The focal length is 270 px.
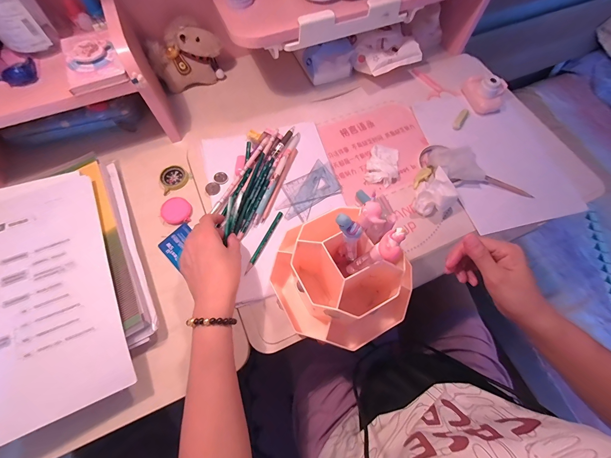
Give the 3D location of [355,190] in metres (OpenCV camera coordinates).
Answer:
(0.087, -0.067, 0.466)

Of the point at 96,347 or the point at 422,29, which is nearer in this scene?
the point at 96,347

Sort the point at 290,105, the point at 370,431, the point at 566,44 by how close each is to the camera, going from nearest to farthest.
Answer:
the point at 370,431 → the point at 290,105 → the point at 566,44

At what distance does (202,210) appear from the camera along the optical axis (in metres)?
0.445

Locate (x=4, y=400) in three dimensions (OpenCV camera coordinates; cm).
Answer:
(-32.1, 18.3, 28.9)

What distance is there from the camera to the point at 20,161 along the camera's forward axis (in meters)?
0.476

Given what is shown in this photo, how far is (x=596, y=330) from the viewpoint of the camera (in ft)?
2.303

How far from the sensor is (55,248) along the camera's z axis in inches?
14.03

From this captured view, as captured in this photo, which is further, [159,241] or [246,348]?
[159,241]

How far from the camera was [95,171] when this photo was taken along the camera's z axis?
0.415m

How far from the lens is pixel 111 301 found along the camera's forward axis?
336mm

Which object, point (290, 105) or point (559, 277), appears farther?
point (559, 277)

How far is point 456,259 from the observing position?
0.331m

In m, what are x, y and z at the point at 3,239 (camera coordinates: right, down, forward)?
(-0.395, 0.014, 0.355)

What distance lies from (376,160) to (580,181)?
36.7cm

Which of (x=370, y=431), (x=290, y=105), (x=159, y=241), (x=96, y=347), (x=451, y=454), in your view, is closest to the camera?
(x=451, y=454)

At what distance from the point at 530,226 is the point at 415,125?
265 millimetres

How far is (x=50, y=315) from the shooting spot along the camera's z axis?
1.068 feet

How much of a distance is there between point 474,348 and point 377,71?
57.4 cm

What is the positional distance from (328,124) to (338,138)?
0.118 feet

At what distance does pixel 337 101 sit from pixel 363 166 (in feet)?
0.527

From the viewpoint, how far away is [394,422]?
1.162 feet

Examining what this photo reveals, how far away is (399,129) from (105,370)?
1.916 ft
